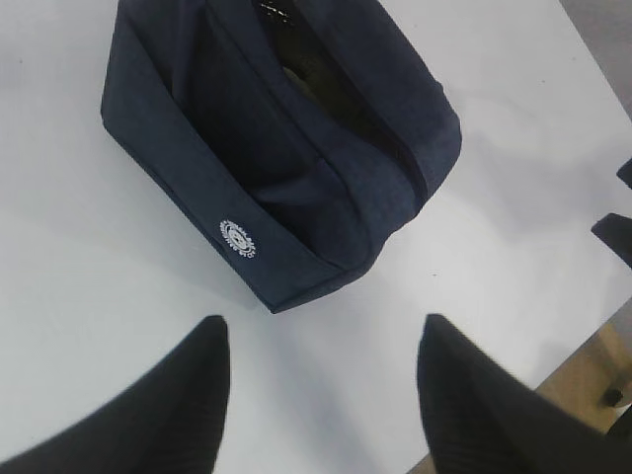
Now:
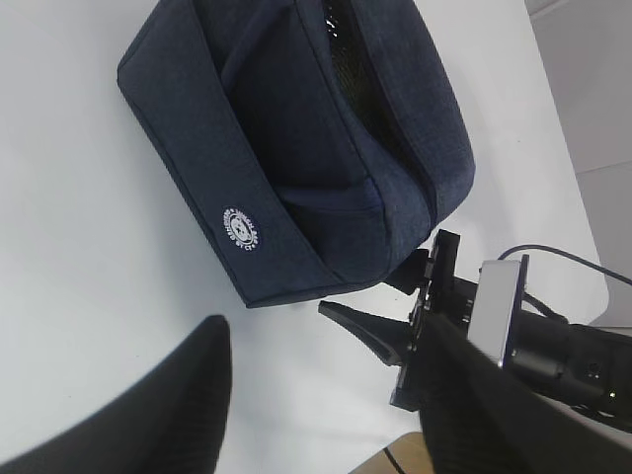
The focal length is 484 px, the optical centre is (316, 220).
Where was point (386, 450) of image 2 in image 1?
hidden
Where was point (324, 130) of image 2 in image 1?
[271, 122]
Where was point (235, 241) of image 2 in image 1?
[238, 251]
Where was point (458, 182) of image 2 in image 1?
[439, 140]
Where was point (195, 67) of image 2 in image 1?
[152, 93]
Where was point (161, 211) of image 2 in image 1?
[171, 237]
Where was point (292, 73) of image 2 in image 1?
[229, 73]
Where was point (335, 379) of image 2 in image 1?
[383, 369]
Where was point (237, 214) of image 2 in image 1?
[230, 225]
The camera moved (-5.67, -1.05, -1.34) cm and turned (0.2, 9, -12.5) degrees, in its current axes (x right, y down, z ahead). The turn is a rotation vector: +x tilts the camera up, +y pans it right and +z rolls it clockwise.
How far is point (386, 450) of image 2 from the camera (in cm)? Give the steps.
Match in image 1: hidden, so can't triangulate
Estimated depth ≈ 47.8 cm
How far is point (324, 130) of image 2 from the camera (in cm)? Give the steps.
Match in image 1: (271, 122)
Lens distortion: small
Without the rotation = (271, 122) rotated by (-0.2, -9, 12.5) degrees = (216, 105)
Shift in x = 216 − 324 = -108 px
Pixels from centre = 216 − 316 = -100 px
Depth = (focal length × move right − pixels from centre × move ahead) / shift = (484 × (-5.67) − (-100) × (-1.34)) / (-108) = (-2744.28 − 134) / (-108) = -2878.28 / (-108) = 26.7 cm
